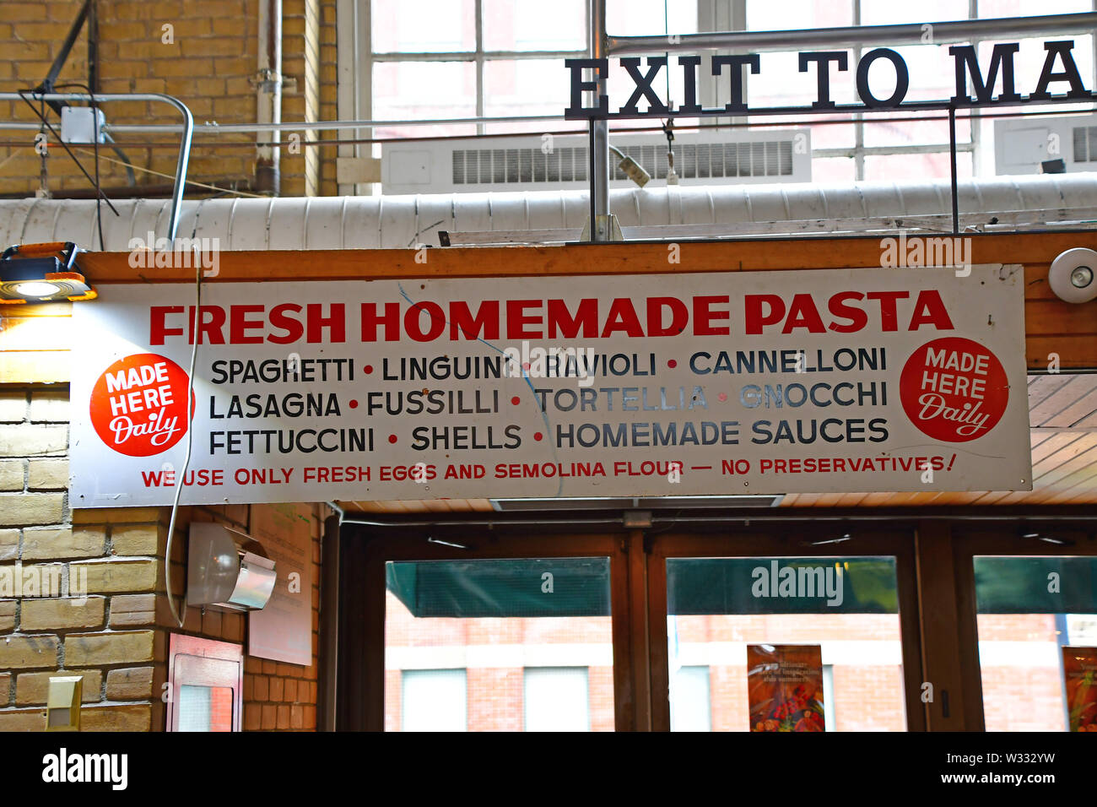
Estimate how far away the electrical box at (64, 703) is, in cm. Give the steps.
Opposite edges: (65, 676), (62, 731)
True size ≈ 15.5 cm
Size in the image = sqrt((65 - 62)^2 + (731 - 676)^2) = 55 px
Focal length ≈ 1140 px
Depth = focal length * true size / size in the image = 1140 * 15.5 / 55 = 321.3 cm
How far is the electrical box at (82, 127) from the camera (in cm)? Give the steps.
Opposite edges: (61, 124), (105, 124)
True size ≈ 20.7 cm
Size in the image = 105 - 61 = 44 px
Depth = focal length * true size / size in the image = 1140 * 20.7 / 44 = 536.3 cm
